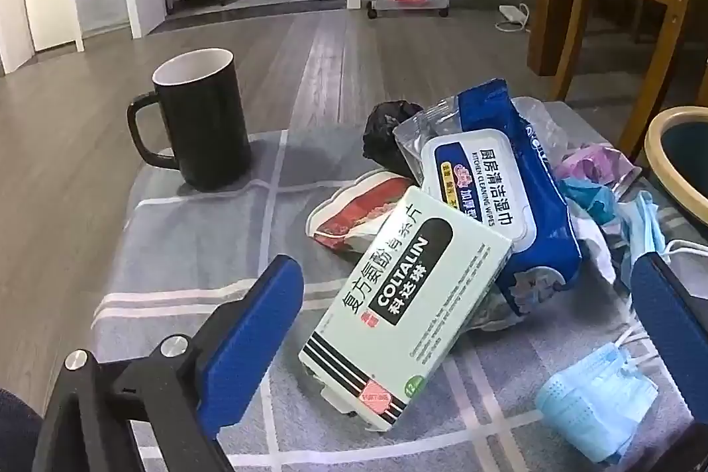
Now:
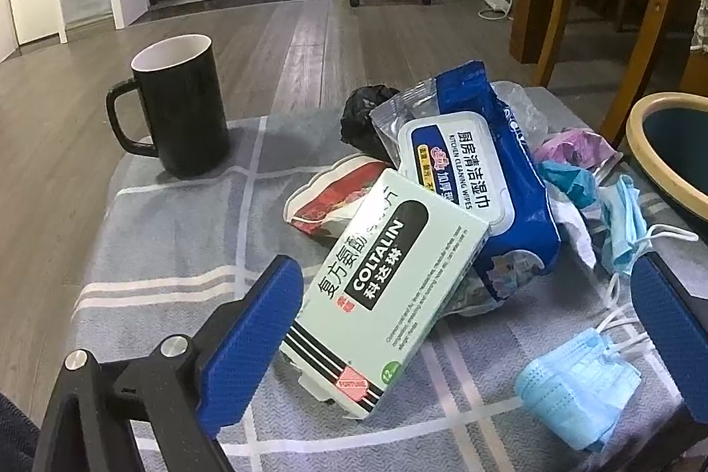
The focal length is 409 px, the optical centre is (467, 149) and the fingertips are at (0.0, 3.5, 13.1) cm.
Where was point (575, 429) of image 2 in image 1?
[593, 441]
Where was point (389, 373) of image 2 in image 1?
[412, 387]
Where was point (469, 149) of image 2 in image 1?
[491, 166]
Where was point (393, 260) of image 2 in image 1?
[418, 276]
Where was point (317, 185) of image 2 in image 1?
[340, 200]
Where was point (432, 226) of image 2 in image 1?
[456, 243]
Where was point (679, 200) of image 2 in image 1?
[697, 215]
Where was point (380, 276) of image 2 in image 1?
[404, 293]
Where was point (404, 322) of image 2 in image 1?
[428, 337]
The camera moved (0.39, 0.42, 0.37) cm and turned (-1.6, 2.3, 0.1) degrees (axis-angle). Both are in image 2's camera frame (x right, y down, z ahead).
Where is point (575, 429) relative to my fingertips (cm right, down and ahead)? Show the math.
In image 1: (593, 441)
Lens distortion: too large to triangulate
Depth ≈ 15.5 cm
Right of the camera ≈ 5.1 cm
Down from the camera ≈ 13.2 cm
From the fingertips = (right, down, depth) - fingertips = (5.1, 13.2, 15.5) - (0.0, 3.5, 13.1) = (5.1, 9.7, 2.4) cm
Between the fingers? no
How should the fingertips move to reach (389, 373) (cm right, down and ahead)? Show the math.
In image 1: (412, 387)
Lens distortion: too large to triangulate
Depth ≈ 18.0 cm
Right of the camera ≈ -3.9 cm
Down from the camera ≈ 11.2 cm
From the fingertips = (right, down, depth) - fingertips = (-3.9, 11.2, 18.0) - (0.0, 3.5, 13.1) = (-3.9, 7.7, 4.9) cm
Between the fingers? no
